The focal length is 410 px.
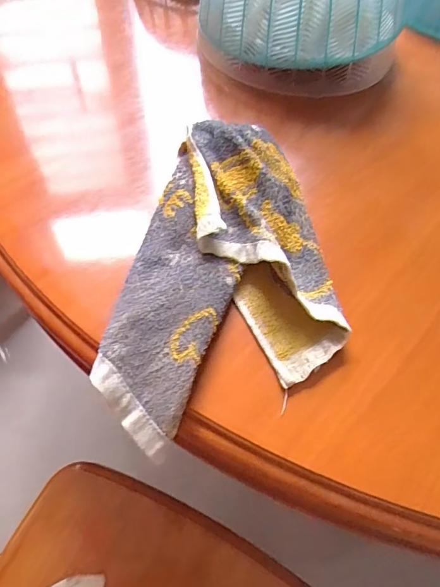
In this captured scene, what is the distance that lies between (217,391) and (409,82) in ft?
1.53

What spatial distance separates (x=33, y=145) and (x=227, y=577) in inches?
71.45

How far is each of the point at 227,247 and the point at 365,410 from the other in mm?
148

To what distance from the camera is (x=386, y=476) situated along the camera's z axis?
9.57 inches

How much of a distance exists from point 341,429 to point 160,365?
4.74 inches

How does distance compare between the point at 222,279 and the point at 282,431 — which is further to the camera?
the point at 222,279

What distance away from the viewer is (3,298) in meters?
1.33

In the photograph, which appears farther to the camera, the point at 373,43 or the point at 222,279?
the point at 373,43

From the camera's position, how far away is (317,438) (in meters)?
0.25

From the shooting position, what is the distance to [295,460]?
24.5 cm

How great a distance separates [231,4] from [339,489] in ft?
1.54

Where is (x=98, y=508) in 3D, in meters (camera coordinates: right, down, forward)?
(-0.150, 0.264, 0.499)

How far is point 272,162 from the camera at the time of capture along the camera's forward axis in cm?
34.7

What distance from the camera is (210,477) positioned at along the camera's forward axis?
1074 mm

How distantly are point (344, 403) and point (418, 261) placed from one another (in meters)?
0.15

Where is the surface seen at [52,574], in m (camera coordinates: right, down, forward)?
(-0.188, 0.315, 0.456)

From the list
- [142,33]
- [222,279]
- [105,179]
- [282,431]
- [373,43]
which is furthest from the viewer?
[105,179]

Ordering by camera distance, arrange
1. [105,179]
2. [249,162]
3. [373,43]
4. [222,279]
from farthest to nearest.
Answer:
[105,179] → [373,43] → [249,162] → [222,279]

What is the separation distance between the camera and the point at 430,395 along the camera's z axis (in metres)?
0.27

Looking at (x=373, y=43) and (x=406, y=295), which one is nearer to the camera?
(x=406, y=295)

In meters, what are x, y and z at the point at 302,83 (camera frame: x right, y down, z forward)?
(0.093, -0.235, 0.457)

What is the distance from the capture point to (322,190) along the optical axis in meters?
0.38

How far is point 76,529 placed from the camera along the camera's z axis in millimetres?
485
